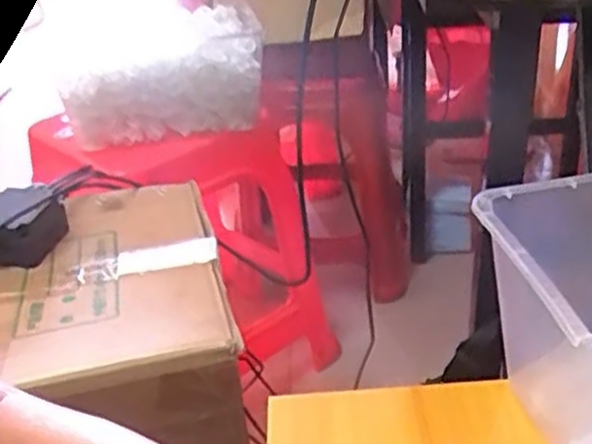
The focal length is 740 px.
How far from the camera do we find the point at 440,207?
4.737 ft

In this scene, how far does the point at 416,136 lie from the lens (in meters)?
1.422

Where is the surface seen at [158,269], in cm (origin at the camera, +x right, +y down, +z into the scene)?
(-13.5, 4.6, 72.8)

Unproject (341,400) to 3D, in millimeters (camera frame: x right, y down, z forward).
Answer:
(32, 127, 526)

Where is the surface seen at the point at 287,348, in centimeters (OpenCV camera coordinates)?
(-1.3, 20.6, 120.8)

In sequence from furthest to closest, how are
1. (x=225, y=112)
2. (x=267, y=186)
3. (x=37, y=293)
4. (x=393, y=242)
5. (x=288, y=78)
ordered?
1. (x=393, y=242)
2. (x=288, y=78)
3. (x=267, y=186)
4. (x=225, y=112)
5. (x=37, y=293)

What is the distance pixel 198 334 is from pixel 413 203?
91.9 centimetres

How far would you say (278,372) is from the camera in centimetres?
121.3

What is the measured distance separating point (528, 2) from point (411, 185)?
0.974 metres

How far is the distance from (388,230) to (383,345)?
0.760 ft

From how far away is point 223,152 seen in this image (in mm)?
1130

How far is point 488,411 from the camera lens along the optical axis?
1.665 ft

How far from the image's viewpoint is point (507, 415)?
1.635 feet

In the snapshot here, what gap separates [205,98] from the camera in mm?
993

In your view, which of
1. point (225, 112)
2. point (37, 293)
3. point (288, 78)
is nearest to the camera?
point (37, 293)

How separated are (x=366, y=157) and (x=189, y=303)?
729 millimetres

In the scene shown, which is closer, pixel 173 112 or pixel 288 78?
pixel 173 112

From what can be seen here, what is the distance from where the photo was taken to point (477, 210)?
0.463 metres

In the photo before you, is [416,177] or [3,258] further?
[416,177]

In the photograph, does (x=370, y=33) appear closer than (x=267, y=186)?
No

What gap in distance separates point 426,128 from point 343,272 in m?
0.327

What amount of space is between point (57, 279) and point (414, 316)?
881mm

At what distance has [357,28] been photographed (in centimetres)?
113.9
